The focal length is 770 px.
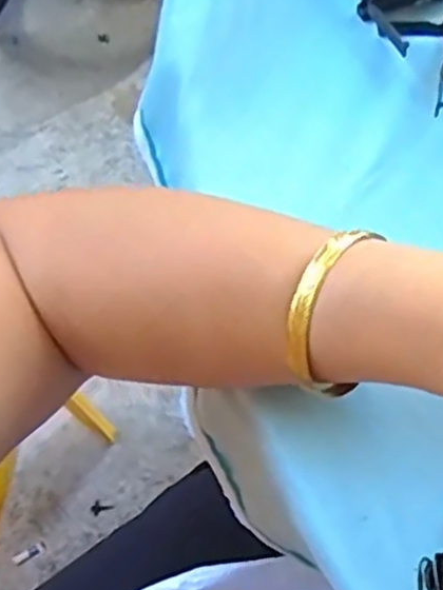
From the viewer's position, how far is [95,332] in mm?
275

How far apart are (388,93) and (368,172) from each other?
4.8 centimetres

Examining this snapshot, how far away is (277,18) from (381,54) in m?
0.057

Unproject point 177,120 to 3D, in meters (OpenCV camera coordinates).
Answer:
(-0.019, -0.083, 0.388)

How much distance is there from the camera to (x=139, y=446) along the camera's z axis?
115.0cm

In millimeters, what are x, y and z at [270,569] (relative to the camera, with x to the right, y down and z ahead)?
(27, 151, 412)

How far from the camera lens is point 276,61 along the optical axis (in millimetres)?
378

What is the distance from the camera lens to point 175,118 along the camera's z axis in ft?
1.281

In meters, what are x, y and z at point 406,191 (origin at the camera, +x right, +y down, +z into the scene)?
(0.081, -0.045, 0.334)

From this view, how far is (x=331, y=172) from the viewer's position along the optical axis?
0.338m

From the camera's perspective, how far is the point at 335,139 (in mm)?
347

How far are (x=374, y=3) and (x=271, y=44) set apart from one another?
0.173ft

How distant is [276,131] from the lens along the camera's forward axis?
13.89 inches

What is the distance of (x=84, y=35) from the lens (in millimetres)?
1637

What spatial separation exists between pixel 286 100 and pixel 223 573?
0.799 ft

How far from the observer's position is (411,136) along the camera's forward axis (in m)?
0.343

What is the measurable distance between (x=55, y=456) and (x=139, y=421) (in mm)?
135
